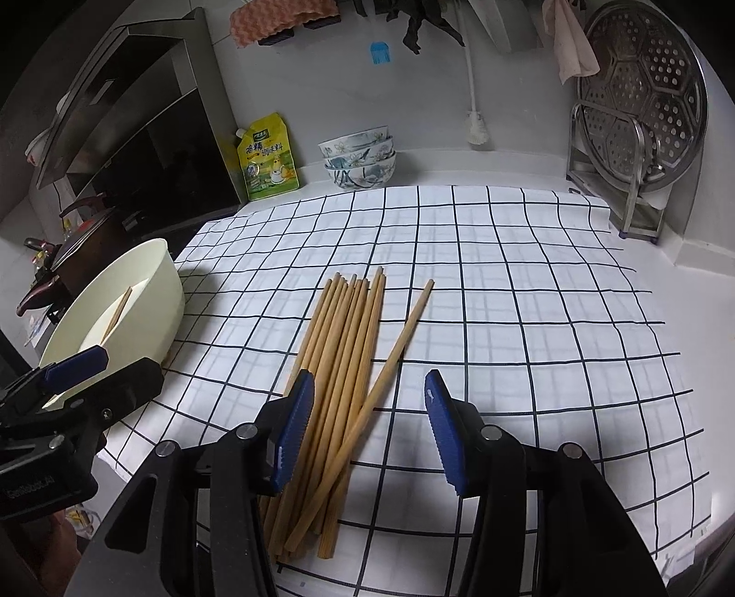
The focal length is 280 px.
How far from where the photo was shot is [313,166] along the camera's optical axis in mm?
508

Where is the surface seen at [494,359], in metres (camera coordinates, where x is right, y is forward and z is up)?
(0.089, 0.186, -0.033)

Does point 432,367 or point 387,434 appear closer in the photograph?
point 387,434

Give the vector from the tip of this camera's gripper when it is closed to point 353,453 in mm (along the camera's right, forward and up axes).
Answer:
(-11, 29, -50)

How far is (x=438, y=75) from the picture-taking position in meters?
0.340

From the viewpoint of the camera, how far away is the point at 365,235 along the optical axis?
1.089 feet

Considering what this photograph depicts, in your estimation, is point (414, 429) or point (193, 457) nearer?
point (193, 457)

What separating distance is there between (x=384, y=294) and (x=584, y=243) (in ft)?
0.809

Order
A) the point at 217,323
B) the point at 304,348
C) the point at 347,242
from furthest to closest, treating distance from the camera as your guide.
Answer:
1. the point at 347,242
2. the point at 217,323
3. the point at 304,348

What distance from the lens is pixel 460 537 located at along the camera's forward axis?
11.0cm

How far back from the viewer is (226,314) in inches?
10.94

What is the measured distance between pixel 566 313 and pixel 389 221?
0.235 m

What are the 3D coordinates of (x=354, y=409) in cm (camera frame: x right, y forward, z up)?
(-0.9, 17.6, -6.3)

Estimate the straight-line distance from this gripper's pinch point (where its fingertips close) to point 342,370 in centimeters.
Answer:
7.4

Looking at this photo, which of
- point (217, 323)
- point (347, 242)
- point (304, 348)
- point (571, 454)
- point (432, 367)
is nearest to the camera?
point (571, 454)

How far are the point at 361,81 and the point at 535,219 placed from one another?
0.376m

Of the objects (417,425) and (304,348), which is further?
(304,348)

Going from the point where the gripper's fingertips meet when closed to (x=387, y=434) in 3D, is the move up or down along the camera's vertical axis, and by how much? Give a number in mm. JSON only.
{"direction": "down", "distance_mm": 39}

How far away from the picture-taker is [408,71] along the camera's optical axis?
346 millimetres

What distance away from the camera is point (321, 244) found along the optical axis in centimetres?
33.5

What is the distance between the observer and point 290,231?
0.378 metres

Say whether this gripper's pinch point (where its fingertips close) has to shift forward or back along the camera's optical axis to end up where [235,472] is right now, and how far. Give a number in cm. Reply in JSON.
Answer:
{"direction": "back", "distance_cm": 7.0}

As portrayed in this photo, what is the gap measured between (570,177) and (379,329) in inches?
19.00

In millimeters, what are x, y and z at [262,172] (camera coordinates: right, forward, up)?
(-222, 506, 293)

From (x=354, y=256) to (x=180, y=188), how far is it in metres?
0.528

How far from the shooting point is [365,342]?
8.43 inches

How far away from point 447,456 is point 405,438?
0.279 feet
